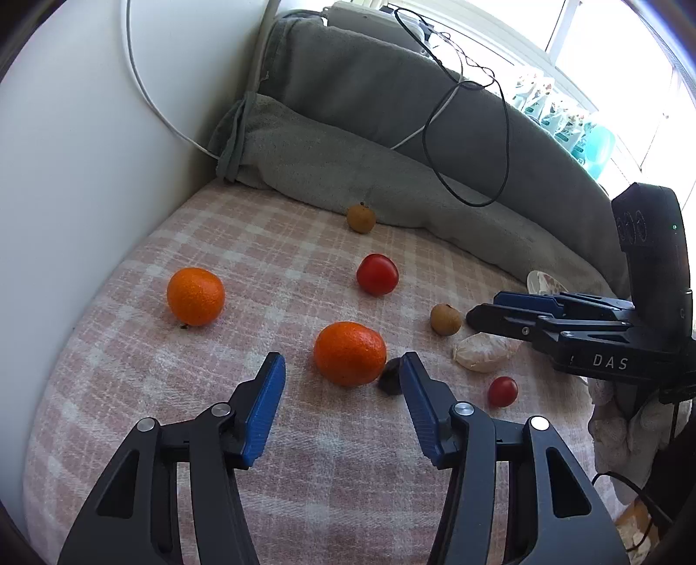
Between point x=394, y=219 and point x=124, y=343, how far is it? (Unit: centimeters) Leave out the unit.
27.7
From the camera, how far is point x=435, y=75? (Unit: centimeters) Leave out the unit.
21.2
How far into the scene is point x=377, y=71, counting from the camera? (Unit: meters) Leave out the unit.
0.221
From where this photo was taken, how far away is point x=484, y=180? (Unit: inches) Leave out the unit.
11.3
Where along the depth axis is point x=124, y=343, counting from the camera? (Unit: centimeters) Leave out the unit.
11.8
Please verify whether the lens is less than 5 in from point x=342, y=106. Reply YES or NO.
NO.
